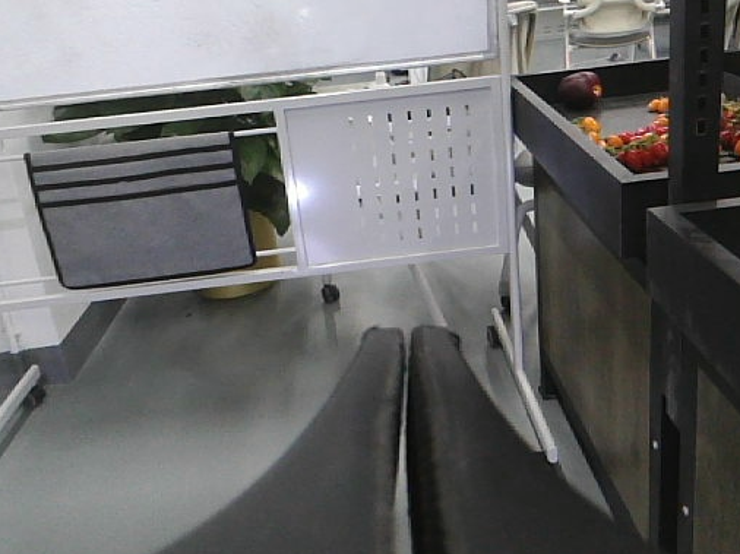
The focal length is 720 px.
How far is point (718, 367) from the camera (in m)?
0.662
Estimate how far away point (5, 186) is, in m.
1.806
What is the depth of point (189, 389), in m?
1.900
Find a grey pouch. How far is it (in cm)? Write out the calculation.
Location: (133, 211)
Edges: (43, 222), (240, 198)
Size in pixels = √((240 - 43)² + (222 - 198)²) = 198 px
Real size ≈ 39.5 cm
Distance from the camera = focal length × real size / size in pixels = 720 × 39.5 / 198 = 143.6 cm
